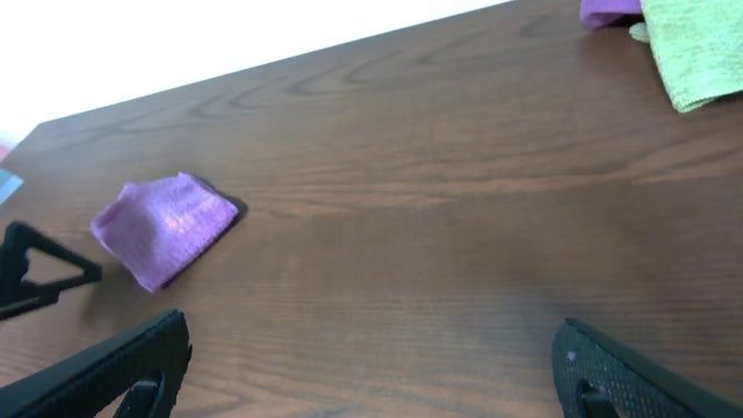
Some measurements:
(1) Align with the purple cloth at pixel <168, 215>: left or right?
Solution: Left
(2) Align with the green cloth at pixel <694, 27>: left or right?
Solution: Right
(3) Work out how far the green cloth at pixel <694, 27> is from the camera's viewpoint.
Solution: Approx. 330 millimetres
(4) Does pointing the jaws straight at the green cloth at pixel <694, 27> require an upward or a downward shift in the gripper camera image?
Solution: Up
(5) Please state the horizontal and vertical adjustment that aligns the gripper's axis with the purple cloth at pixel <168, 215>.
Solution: 222 millimetres left / 109 millimetres down
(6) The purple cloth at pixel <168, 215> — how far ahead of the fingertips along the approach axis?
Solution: Approx. 300 millimetres
